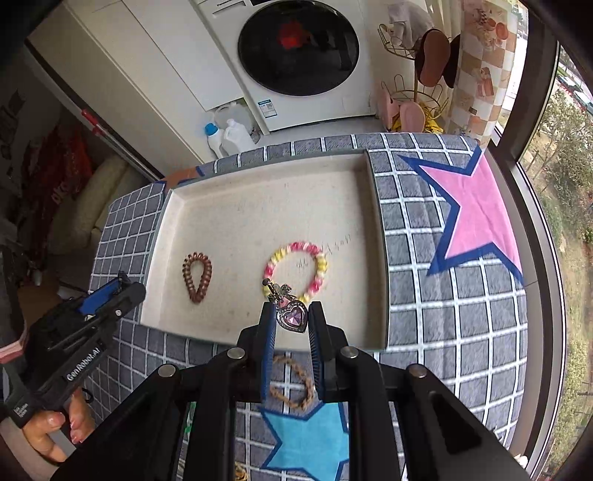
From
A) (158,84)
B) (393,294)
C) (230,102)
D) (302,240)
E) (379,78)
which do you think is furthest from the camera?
(230,102)

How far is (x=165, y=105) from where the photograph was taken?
2.286ft

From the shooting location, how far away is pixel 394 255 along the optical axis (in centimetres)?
21.4

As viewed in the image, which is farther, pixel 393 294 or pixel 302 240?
pixel 302 240

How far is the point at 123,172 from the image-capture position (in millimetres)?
892

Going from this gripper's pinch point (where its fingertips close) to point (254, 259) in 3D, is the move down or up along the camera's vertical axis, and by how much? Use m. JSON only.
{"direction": "up", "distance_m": 0.028}

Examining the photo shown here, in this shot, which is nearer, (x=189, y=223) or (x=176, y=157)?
(x=189, y=223)

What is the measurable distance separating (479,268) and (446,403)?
208 millimetres

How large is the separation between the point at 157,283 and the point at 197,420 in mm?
289

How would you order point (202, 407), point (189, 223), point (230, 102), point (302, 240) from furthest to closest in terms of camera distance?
point (230, 102) > point (189, 223) > point (302, 240) > point (202, 407)

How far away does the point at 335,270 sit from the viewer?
22.5 centimetres

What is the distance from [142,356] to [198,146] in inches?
38.21

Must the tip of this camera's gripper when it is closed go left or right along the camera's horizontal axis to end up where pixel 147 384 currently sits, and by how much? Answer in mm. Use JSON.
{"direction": "left", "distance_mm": 46}

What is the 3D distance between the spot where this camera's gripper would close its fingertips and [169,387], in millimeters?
84

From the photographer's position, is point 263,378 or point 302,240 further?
point 302,240

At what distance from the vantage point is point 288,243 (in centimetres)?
25.1

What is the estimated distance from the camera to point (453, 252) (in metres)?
0.195

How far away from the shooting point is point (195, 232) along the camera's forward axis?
30.4cm

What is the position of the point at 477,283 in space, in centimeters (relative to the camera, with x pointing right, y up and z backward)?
(19.5, -3.2, -17.6)

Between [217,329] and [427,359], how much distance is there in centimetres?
22.4

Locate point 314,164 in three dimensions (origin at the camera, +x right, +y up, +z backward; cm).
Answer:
(2.9, 10.7, -26.2)

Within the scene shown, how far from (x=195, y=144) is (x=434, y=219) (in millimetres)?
1037

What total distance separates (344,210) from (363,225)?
0.029m

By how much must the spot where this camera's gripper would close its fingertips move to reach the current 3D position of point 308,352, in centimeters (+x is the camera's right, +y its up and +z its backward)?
(1.6, -6.0, -7.7)

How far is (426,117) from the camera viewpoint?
805 millimetres

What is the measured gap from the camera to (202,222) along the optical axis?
306mm

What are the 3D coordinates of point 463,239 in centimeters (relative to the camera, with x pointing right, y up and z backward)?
(18.8, 1.4, -19.6)
